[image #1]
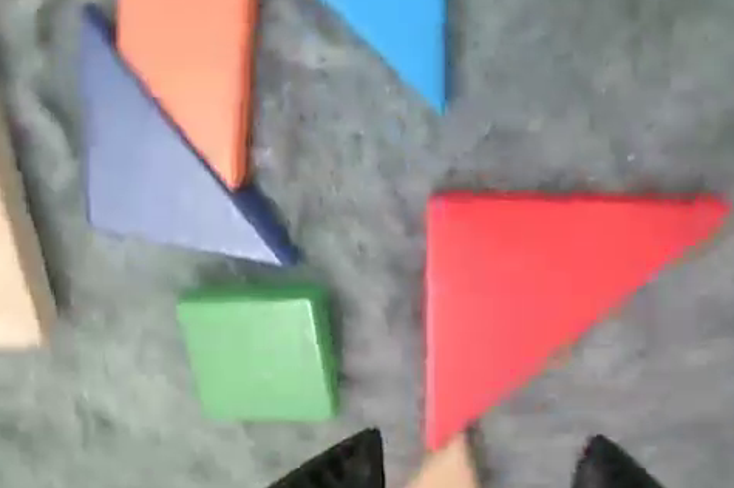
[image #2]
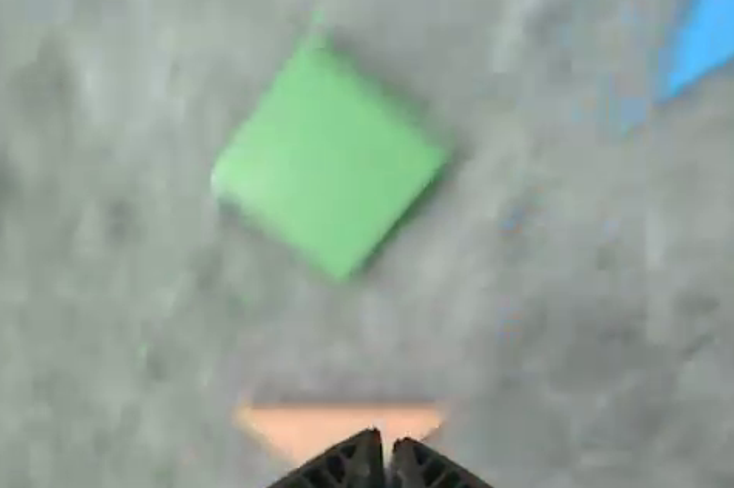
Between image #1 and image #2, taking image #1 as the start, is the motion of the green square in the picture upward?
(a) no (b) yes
(b)

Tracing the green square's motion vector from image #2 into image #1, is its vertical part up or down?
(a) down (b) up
(a)

